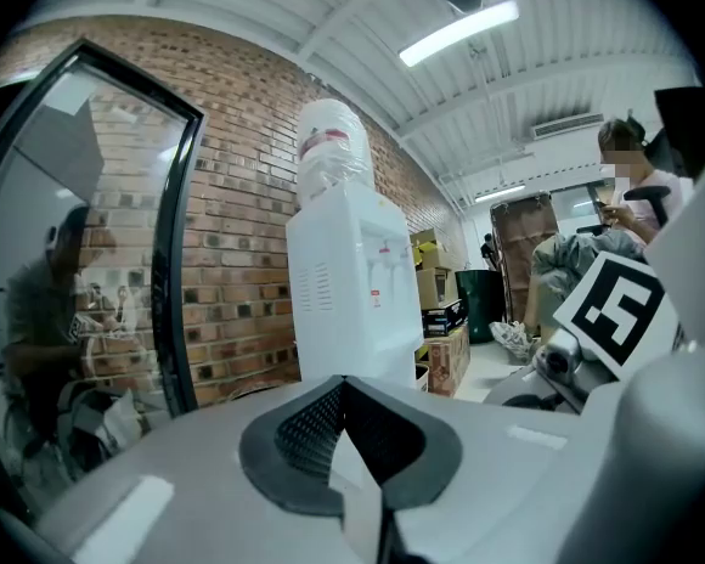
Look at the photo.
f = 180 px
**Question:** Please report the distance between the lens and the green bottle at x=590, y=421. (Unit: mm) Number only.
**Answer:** Not visible

